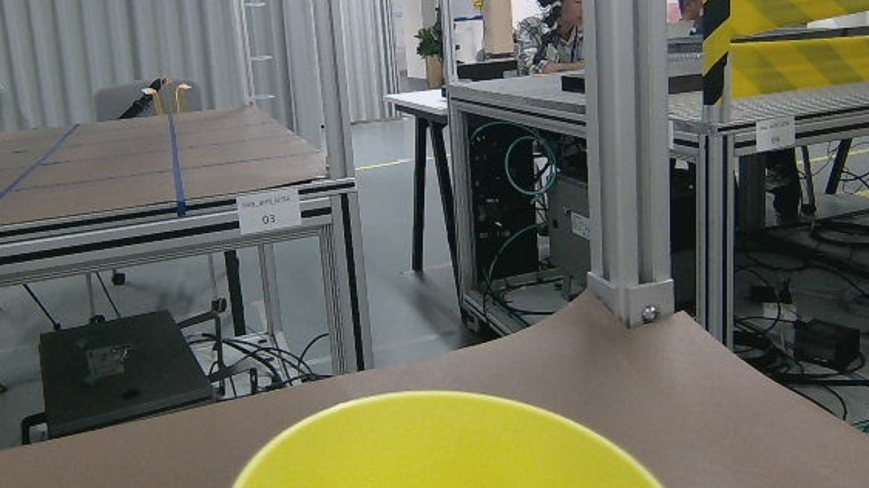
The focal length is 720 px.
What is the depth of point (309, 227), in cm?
95.3
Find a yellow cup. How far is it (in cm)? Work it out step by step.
Pixel: (411, 456)
Opposite edges: (253, 457), (632, 457)
Apparent size = 632 - 253 = 379 px
Real size ~ 9.7 cm
Depth = focal length * real size / apparent size = 720 * 9.7 / 379 = 18.4 cm
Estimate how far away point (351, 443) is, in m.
0.194
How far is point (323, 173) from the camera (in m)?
0.983
